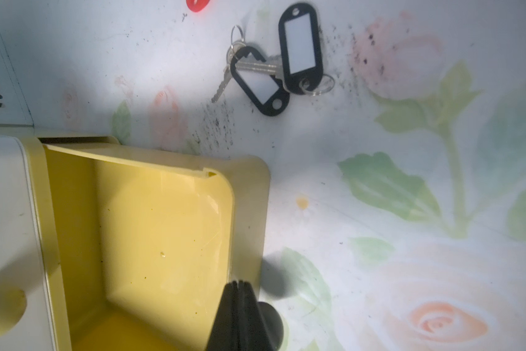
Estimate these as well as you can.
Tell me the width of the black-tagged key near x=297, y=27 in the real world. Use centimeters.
2.3 centimeters or so.

